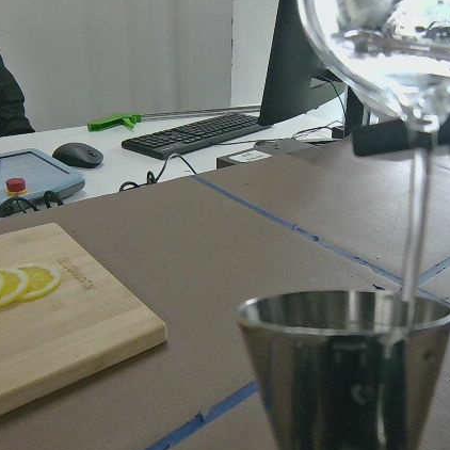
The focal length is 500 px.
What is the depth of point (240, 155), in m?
0.991
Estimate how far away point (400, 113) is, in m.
0.113
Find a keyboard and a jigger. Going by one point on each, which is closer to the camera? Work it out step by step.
Keyboard: at (187, 138), depth: about 123.2 cm
Jigger: at (348, 371), depth: about 9.5 cm
Depths: 9.5 < 123.2
Closer: jigger
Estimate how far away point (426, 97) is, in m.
0.108
